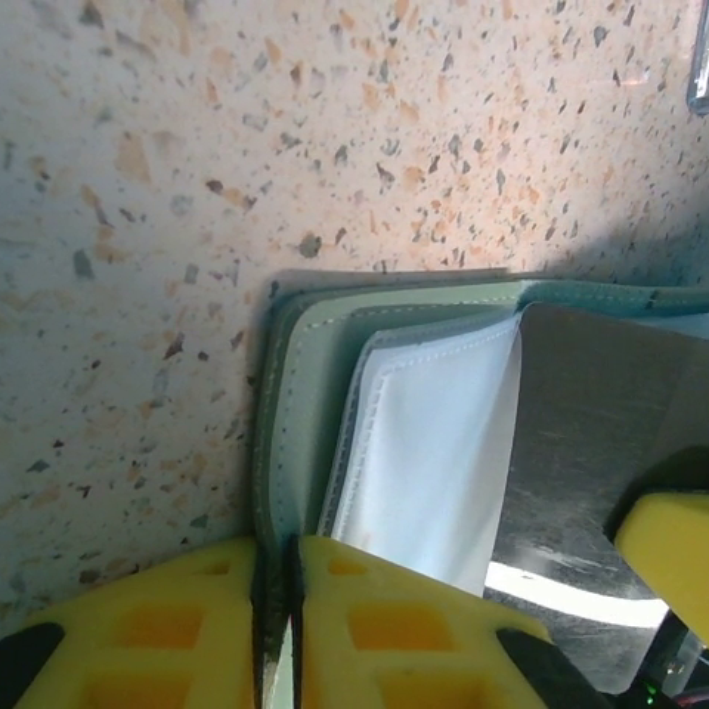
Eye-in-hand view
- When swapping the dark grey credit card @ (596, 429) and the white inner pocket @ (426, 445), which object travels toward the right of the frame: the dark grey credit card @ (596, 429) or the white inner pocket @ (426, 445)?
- The white inner pocket.
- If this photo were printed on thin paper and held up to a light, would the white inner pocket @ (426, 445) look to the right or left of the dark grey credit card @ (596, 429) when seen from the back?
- Right.
